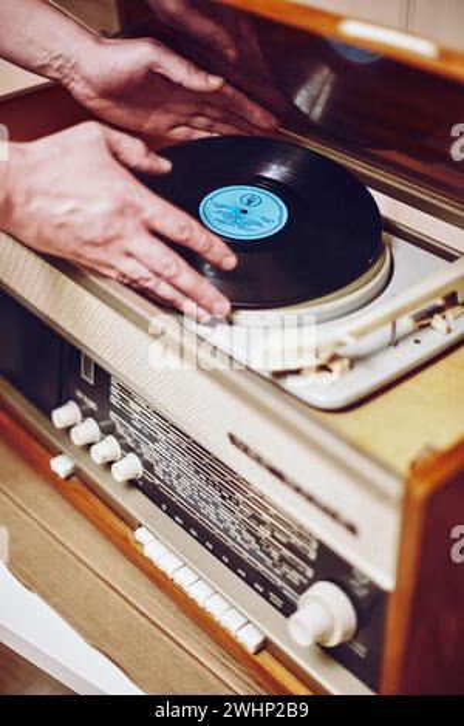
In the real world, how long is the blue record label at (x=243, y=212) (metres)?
Probably 0.086 metres.
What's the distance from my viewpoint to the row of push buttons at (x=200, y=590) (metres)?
I'd say 1.441 metres.
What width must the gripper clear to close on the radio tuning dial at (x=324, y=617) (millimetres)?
53 millimetres, roughly.
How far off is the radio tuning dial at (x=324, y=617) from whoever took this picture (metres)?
Estimated at 1.261 metres.
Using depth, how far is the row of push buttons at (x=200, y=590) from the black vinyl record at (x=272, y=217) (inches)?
Straight line: 14.9 inches.
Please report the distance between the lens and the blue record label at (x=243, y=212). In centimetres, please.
142.8 centimetres.
